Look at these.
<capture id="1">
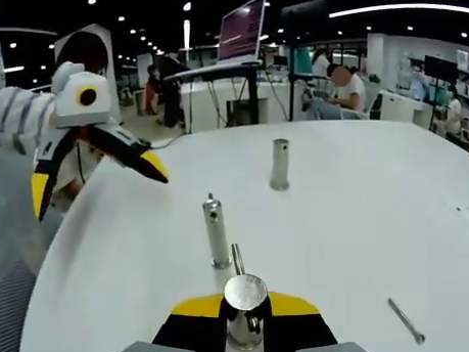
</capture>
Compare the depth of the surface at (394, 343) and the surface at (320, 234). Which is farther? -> surface at (320, 234)
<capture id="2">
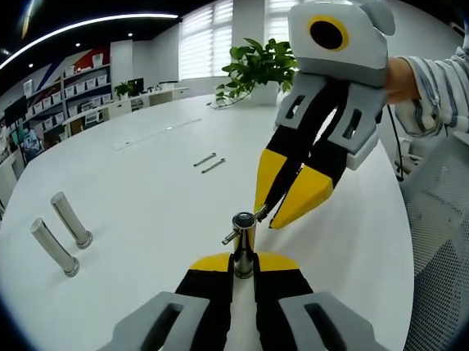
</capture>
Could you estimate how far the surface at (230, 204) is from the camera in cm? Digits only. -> 20.0
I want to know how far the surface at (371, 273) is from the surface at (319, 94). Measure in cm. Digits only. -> 16.9
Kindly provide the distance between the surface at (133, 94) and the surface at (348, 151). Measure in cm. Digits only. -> 360.4
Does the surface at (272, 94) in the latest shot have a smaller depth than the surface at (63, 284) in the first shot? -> No.
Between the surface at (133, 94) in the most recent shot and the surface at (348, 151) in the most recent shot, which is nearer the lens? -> surface at (348, 151) in the most recent shot
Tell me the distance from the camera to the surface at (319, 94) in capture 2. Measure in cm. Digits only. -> 11.3
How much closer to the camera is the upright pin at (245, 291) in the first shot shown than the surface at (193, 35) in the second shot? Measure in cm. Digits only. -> 272.5
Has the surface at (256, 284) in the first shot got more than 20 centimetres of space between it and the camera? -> No.
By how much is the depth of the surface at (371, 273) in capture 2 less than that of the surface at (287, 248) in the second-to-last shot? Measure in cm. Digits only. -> 8.4
